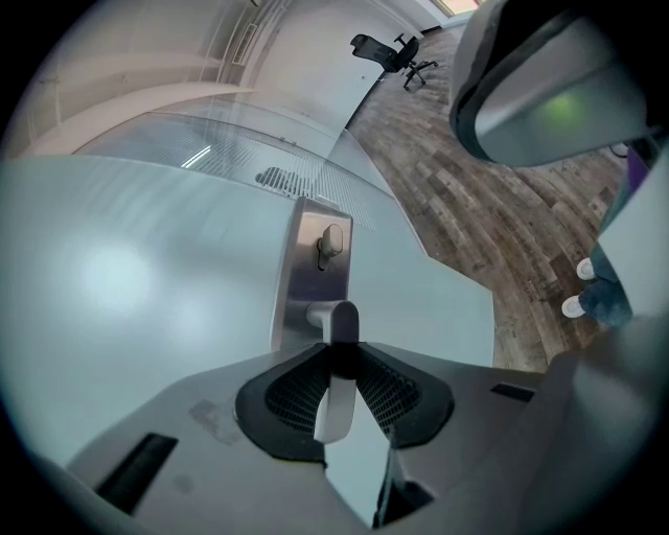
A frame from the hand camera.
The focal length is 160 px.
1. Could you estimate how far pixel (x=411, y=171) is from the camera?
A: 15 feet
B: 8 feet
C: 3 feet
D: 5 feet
D
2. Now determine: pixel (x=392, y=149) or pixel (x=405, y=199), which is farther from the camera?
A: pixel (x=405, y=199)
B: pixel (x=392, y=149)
B
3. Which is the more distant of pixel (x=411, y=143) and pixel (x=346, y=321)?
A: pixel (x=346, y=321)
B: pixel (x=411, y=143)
B
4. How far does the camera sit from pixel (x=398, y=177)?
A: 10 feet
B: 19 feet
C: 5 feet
C
